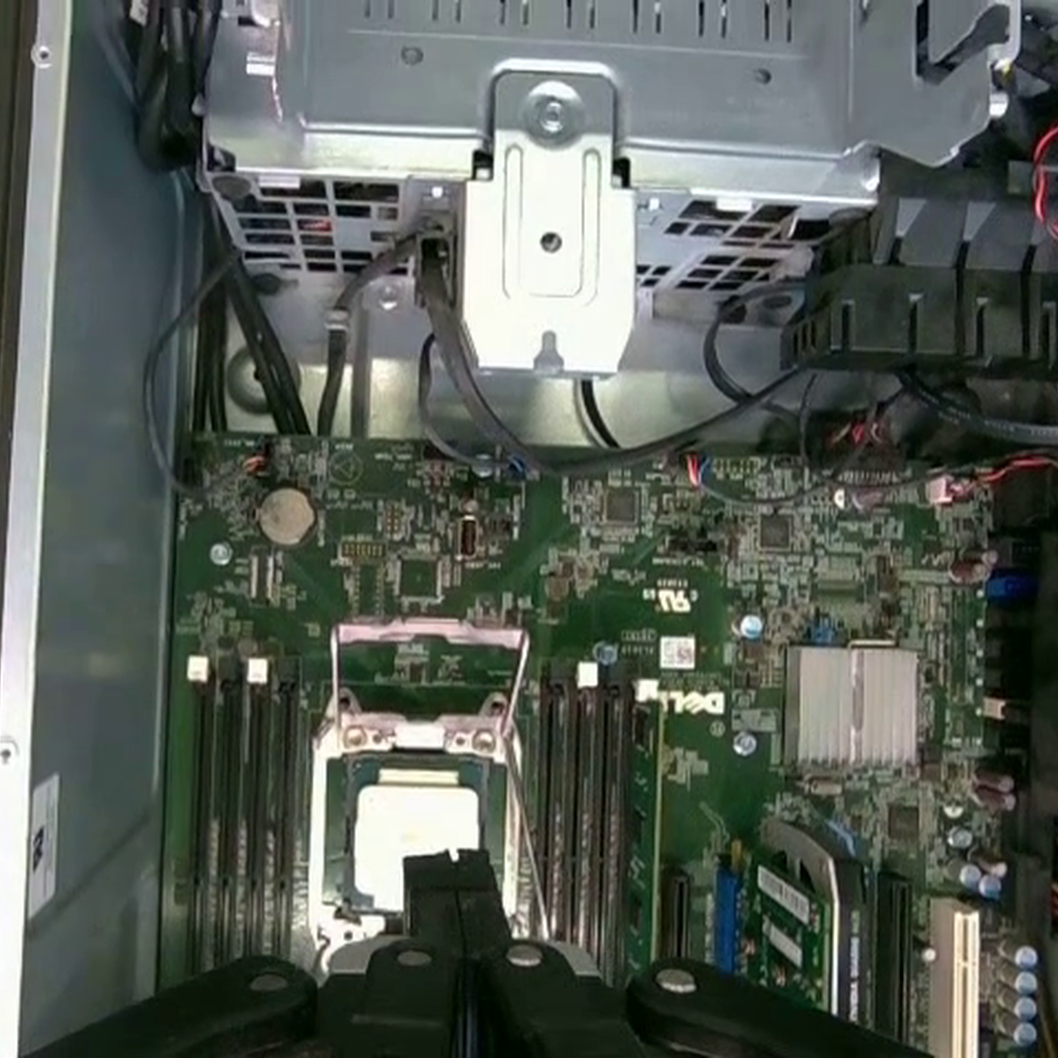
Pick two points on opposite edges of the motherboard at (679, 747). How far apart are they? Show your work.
Physical span ≈ 30.1 cm
Opposite edges: (168, 724), (980, 762)
Span in pixels = sqrt((980 - 168)^2 + (762 - 724)^2) = 813 px
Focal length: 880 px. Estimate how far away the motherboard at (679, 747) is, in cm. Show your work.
Distance = focal length * physical span / span in pixels = 880 * 30.1 / 813 = 32.6 cm
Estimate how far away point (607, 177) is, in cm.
24.3
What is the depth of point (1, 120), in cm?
17.1
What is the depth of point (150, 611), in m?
0.296
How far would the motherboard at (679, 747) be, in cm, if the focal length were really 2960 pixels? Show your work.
Distance = focal length * physical span / span in pixels = 2960 * 30.1 / 813 = 109.6 cm
